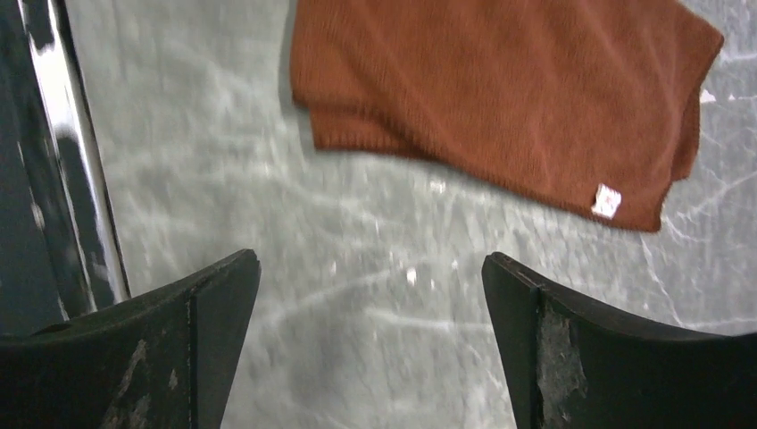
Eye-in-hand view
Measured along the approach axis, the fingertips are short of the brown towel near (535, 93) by 0.11 meters.
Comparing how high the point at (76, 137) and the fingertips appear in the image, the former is higher.
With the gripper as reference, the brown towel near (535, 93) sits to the right.
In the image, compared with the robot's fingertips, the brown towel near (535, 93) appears higher.
